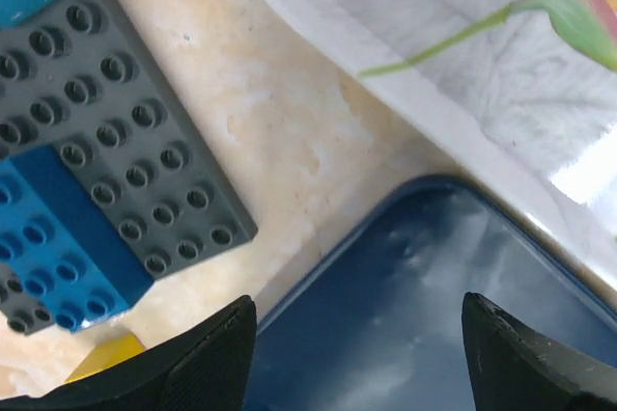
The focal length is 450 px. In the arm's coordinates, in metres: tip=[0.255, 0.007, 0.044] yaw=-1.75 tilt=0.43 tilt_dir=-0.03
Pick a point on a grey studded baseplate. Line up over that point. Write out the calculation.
Grey studded baseplate: at (56, 83)
Going straight down, the gripper lands at: (364, 262)
Error right in the image ≈ -0.103 m
Error up in the image ≈ 0.067 m
Image right, in the arm's axes = (cos(yaw), sin(yaw)) = (cos(-1.75), sin(-1.75)) = (-0.178, -0.984)
Image up, in the arm's axes = (-sin(yaw), cos(yaw)) = (0.984, -0.178)
Move = error right × image right + error up × image up = -0.103 × (-0.178, -0.984) + 0.067 × (0.984, -0.178) = (0.084, 0.089) m
New position = tip + move = (0.255, 0.007) + (0.084, 0.089) = (0.339, 0.096) m
Distance to move = √(0.084² + 0.089²) = 0.122 m
Already lined up (within 0.02 m)? 0.122 ≥ 0.02, so no
